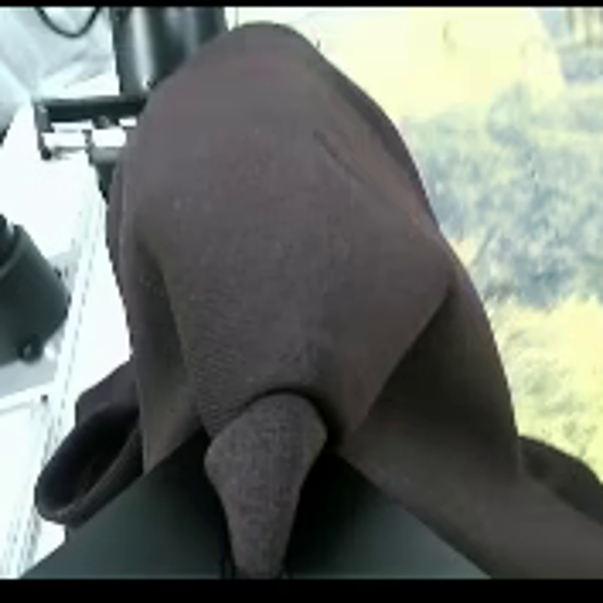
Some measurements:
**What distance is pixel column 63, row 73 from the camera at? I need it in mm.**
1577

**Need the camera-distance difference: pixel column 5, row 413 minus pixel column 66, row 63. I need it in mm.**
-983

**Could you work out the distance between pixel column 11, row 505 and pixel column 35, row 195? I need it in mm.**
470

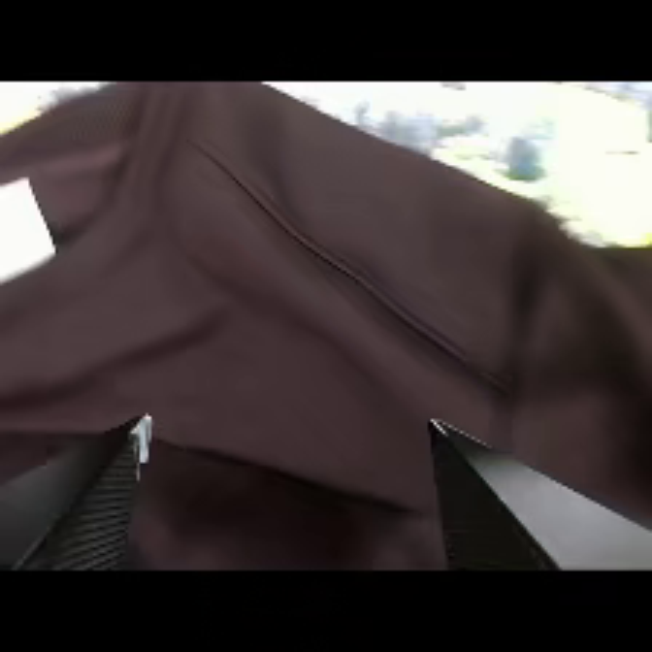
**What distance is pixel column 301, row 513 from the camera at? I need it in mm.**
276

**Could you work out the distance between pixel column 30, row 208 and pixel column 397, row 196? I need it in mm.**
174

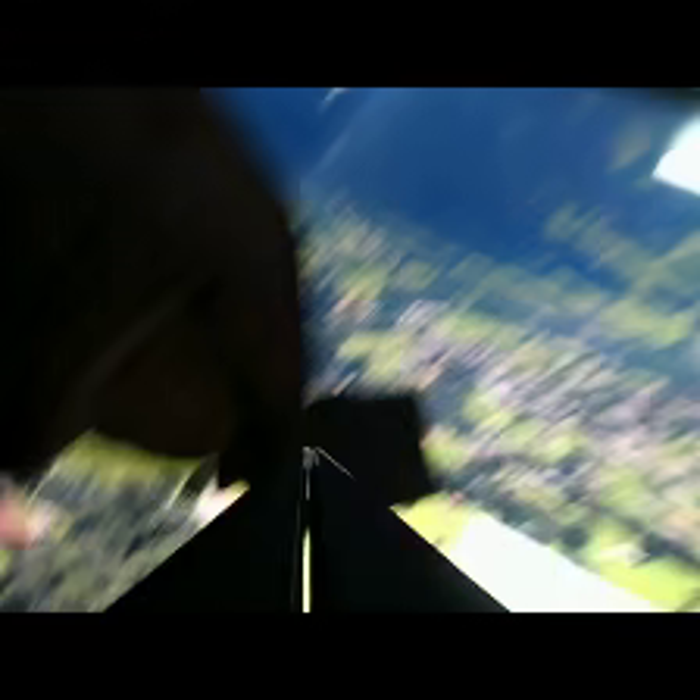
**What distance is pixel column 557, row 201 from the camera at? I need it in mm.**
734

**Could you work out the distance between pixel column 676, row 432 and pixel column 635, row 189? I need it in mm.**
263

